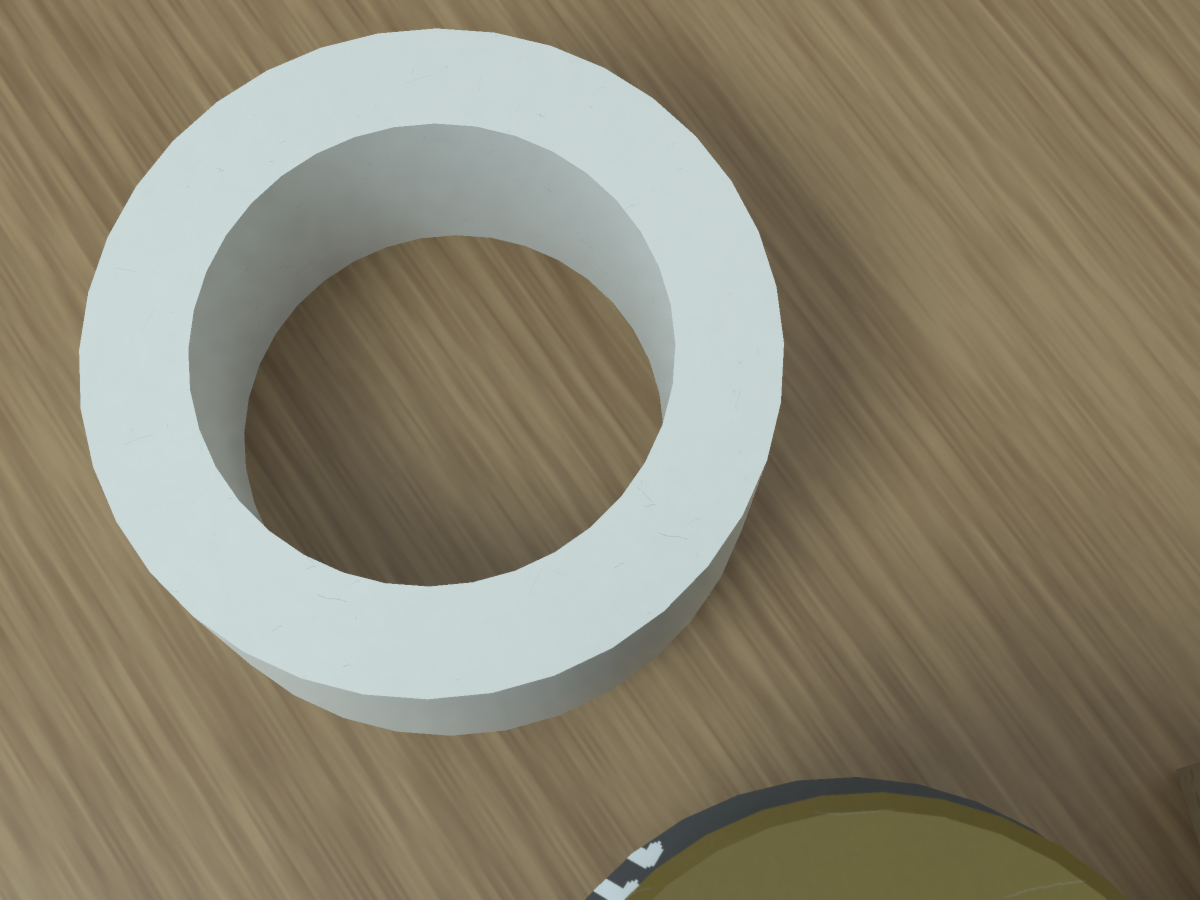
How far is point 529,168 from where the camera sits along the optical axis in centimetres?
30.6

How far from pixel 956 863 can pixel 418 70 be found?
0.544 feet

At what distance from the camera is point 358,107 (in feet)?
0.975

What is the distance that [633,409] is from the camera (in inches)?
13.15

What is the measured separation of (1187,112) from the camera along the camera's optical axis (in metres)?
0.350

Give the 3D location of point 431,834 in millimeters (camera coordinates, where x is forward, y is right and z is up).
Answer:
(314, -29, -66)

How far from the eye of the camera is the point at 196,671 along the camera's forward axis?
1.053 ft

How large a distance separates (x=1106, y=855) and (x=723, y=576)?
81 mm

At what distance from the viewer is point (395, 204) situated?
12.79 inches

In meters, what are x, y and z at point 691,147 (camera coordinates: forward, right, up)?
(0.296, 0.015, 0.049)

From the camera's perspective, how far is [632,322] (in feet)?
1.100

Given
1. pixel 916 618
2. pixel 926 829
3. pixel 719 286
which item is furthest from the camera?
pixel 916 618

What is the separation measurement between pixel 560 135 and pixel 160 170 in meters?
0.064

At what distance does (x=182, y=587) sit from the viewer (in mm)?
276

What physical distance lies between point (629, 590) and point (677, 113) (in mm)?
113

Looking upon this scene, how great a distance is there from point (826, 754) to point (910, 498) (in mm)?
49

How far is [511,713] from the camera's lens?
30.0 cm

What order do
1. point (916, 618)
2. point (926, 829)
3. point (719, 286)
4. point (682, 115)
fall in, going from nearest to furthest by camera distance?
point (926, 829), point (719, 286), point (916, 618), point (682, 115)

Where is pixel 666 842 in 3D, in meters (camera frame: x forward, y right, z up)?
(0.207, 0.008, -0.044)

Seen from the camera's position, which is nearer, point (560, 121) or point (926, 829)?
point (926, 829)

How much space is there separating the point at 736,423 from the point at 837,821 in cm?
10.3

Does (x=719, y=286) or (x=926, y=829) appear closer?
(x=926, y=829)

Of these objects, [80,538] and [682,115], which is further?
[682,115]
